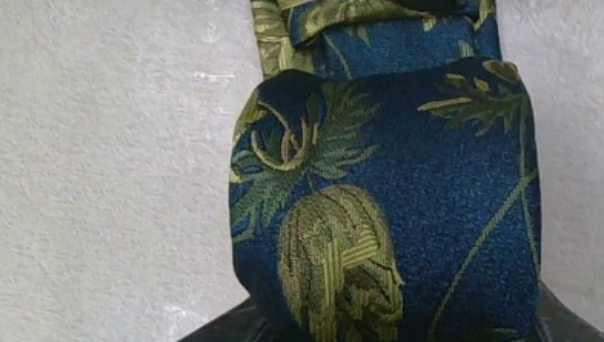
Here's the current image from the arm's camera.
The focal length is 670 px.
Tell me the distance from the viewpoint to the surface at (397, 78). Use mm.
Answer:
Approximately 101mm.
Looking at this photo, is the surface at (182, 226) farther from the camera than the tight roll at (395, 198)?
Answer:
Yes.
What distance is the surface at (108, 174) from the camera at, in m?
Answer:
Approximately 0.177m.
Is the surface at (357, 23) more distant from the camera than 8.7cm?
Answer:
Yes.
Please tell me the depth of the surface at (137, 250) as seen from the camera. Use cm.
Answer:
Approximately 17.5cm.
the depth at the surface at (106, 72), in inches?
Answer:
Approximately 7.0in.
